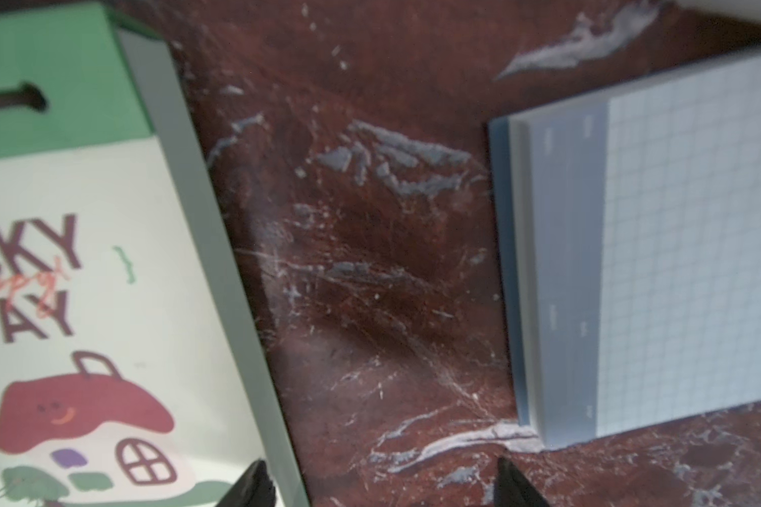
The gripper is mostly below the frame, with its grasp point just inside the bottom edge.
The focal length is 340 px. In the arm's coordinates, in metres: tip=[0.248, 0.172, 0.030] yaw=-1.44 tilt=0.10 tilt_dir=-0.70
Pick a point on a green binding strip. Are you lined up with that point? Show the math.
Green binding strip: pixel (53, 47)
Where the gripper would land: (377, 416)
Error right in the picture ≈ -0.055 m
Error up in the picture ≈ 0.095 m
Picture right, in the arm's axes = (cos(yaw), sin(yaw)) = (cos(-1.44), sin(-1.44)) = (0.130, -0.991)
Picture up, in the arm's axes = (-sin(yaw), cos(yaw)) = (0.991, 0.130)
Move = error right * picture right + error up * picture up = -0.055 * (0.130, -0.991) + 0.095 * (0.991, 0.130) = (0.087, 0.067) m
New position = tip + move = (0.248, 0.172) + (0.087, 0.067) = (0.335, 0.239) m
Length of the move = sqrt(0.087^2 + 0.067^2) = 0.110 m
Lined up (within 0.02 m)? 0.110 >= 0.02, so no
